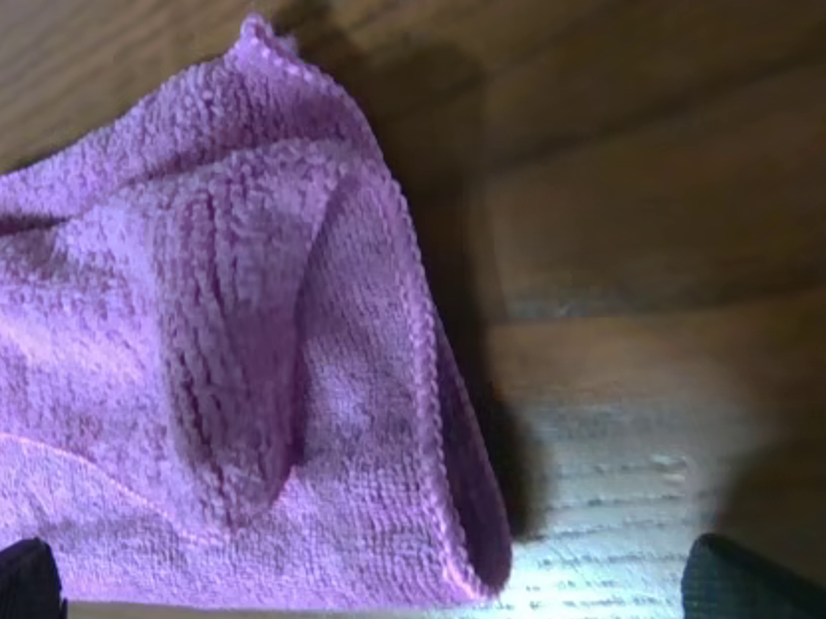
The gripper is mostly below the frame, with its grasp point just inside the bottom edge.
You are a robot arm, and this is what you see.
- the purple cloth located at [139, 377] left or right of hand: Left.
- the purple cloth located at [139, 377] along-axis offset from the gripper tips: 5.8cm.
